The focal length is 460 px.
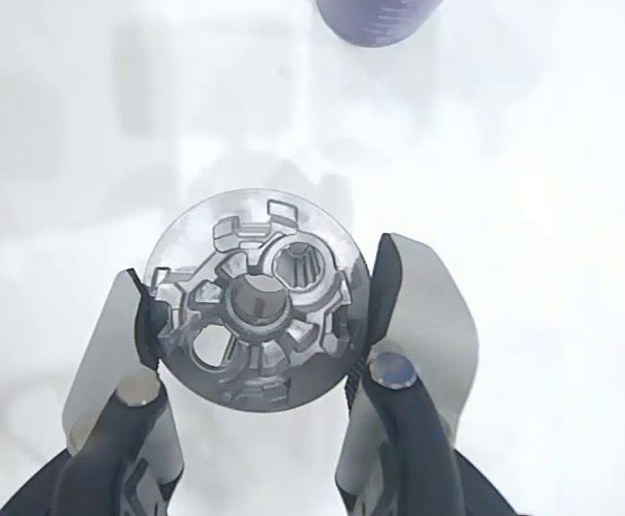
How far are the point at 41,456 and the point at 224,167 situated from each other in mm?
160

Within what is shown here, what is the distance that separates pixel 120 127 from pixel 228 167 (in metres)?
0.045

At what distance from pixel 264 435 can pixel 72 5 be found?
0.192m

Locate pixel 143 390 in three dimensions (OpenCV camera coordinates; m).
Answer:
(-0.033, 0.026, 0.087)

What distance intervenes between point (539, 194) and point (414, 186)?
0.159ft

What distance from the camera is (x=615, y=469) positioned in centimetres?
20.5

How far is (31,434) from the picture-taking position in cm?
20.4

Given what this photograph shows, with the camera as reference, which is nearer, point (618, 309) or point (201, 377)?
point (201, 377)

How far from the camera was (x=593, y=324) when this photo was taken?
19.2 centimetres

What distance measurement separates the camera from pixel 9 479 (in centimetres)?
21.0

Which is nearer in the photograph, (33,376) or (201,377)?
(201,377)

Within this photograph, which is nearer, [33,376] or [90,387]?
[90,387]

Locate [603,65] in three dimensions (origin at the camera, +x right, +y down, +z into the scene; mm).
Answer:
(108, -70, 170)

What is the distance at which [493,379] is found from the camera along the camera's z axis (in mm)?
197

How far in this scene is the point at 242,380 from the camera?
109 mm

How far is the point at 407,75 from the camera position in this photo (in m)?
0.170

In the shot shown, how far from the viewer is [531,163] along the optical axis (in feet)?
0.584

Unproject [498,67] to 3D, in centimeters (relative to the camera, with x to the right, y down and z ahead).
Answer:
(6.8, -6.9, 17.0)

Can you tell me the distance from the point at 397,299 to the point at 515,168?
108 mm

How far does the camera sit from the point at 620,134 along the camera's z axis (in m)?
0.176

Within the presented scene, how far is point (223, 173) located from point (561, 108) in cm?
13.1
